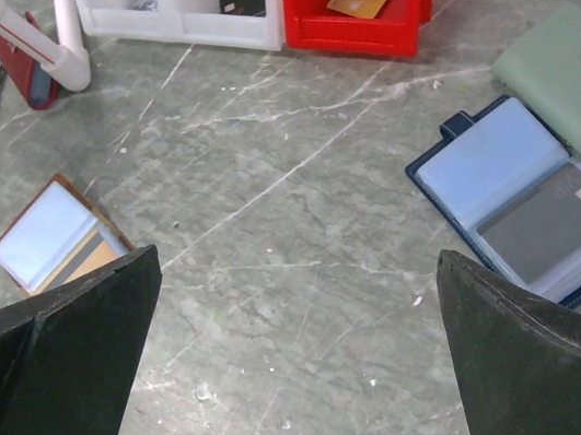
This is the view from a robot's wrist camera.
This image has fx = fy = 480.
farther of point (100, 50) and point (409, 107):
point (100, 50)
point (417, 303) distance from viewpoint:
35 cm
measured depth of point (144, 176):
48 cm
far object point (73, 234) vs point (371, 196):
point (73, 234)
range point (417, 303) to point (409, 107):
17 cm
